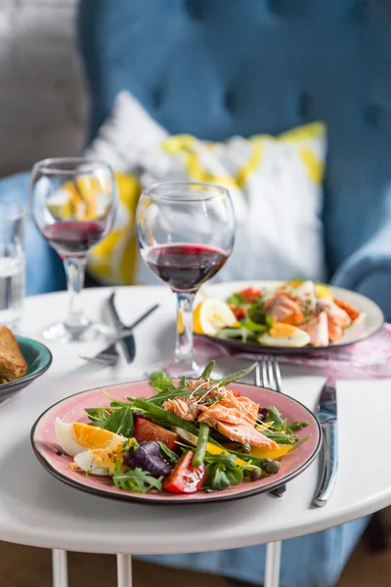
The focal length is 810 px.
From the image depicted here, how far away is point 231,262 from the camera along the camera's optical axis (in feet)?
7.39

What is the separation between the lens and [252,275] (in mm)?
2271

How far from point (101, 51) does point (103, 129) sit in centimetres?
30

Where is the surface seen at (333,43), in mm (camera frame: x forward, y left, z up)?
(2467, -420, 759)

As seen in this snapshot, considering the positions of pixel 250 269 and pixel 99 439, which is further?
pixel 250 269

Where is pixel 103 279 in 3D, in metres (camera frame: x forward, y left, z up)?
(2.36, 0.27, 0.04)

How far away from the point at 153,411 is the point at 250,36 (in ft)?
6.57

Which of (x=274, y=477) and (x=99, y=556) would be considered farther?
(x=99, y=556)

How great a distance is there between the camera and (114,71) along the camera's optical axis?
8.49 ft

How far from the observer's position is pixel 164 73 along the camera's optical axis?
2627 millimetres

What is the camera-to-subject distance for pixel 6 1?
9.46 feet

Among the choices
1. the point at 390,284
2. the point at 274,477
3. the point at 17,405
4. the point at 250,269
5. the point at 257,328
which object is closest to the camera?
the point at 274,477

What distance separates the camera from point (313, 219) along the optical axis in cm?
238

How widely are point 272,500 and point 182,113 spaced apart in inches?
78.9

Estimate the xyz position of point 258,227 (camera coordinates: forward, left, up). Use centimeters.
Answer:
(228, -18, 19)

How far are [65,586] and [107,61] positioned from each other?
1776 mm

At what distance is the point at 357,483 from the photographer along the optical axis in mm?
799

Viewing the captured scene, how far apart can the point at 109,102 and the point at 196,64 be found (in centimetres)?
31

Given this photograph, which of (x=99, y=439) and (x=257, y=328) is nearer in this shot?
(x=99, y=439)

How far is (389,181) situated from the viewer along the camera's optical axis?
236cm

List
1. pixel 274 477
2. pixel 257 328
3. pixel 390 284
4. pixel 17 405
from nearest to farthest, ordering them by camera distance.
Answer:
1. pixel 274 477
2. pixel 17 405
3. pixel 257 328
4. pixel 390 284

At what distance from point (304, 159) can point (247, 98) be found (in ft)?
1.06

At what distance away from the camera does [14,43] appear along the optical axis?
9.70 feet
